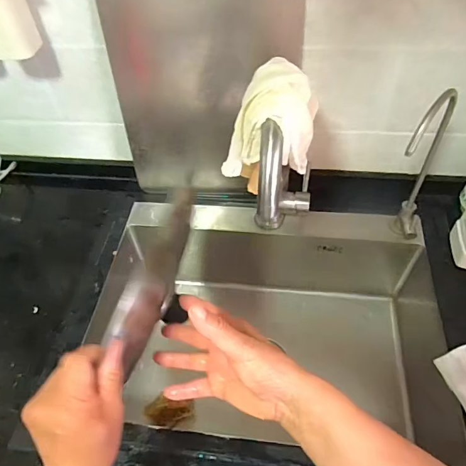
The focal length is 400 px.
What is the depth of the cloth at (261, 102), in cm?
47.1
